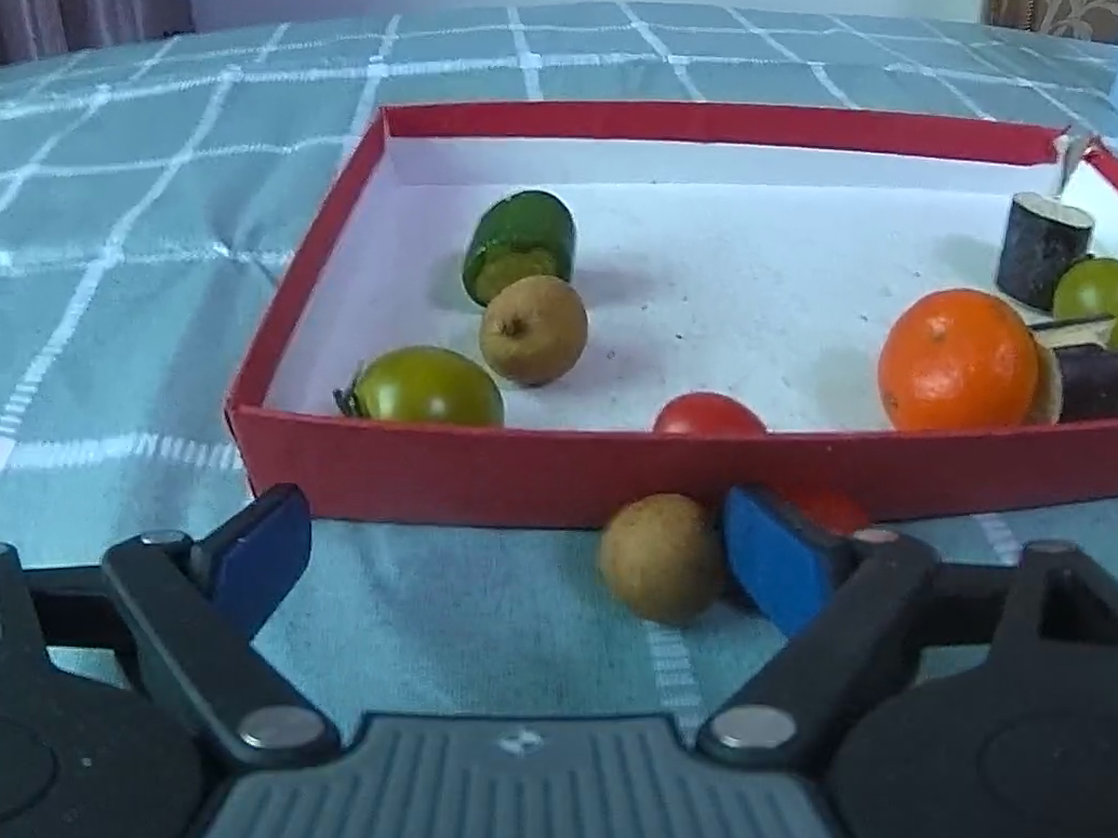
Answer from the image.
If the red tomato near 701,414 is towed to the left on screen, is it being pulled toward the brown fruit near 532,326?
(A) yes
(B) no
Answer:
(A)
In the camera view, does sliding the brown fruit near 532,326 toward the red tomato near 701,414 mean moving it right or left?
(A) right
(B) left
Answer:
(A)
